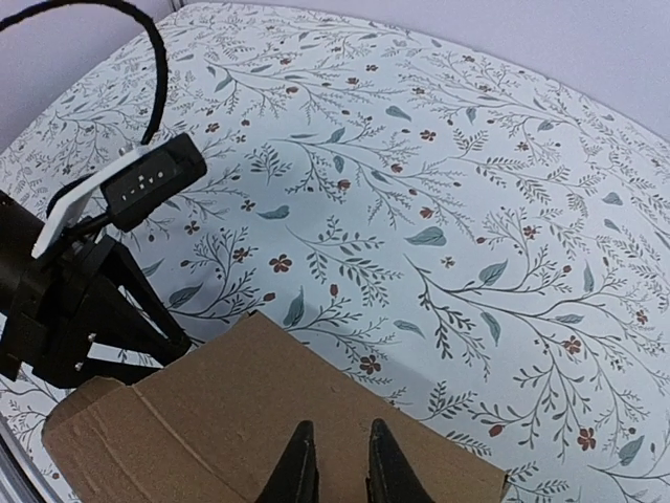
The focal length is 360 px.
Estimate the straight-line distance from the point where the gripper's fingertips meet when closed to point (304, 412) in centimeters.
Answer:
5.6

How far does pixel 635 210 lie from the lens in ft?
0.967

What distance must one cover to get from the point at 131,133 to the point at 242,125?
15.4 cm

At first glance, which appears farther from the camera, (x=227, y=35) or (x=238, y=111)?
(x=227, y=35)

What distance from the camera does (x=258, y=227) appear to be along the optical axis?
11.78 inches

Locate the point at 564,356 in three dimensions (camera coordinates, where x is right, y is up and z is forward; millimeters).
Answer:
(177, -83, 229)

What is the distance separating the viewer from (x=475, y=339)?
0.243m

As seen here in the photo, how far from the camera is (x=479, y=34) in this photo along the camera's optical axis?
1.408ft

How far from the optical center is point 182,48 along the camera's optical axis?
490mm

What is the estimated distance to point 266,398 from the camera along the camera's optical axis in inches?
5.70

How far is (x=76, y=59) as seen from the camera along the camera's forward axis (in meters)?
0.497

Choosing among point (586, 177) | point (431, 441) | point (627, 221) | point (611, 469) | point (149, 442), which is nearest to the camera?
point (149, 442)

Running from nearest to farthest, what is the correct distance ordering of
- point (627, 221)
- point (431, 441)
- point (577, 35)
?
point (431, 441)
point (627, 221)
point (577, 35)

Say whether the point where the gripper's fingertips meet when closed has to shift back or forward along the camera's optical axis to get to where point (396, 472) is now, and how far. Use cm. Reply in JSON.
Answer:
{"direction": "back", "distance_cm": 2.8}

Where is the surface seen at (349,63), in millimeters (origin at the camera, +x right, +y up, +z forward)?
(16, 243, 425)

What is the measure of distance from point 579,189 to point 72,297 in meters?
0.423

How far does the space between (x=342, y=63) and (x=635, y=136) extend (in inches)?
16.55

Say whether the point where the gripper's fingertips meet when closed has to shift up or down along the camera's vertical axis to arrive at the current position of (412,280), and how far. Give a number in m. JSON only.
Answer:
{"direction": "up", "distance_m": 0.029}

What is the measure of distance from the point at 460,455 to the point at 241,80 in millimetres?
458

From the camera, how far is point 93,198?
331 millimetres

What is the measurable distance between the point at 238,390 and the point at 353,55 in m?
0.441

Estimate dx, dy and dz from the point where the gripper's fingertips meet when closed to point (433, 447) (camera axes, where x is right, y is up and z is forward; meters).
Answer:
(0.044, -0.040, 0.052)

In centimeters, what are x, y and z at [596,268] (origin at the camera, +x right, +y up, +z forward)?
(23.5, -1.7, 26.4)

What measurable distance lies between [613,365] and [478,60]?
16.51 inches

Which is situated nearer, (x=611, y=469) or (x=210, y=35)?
(x=611, y=469)

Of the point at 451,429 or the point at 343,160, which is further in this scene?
the point at 343,160

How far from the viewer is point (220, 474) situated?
0.115 metres
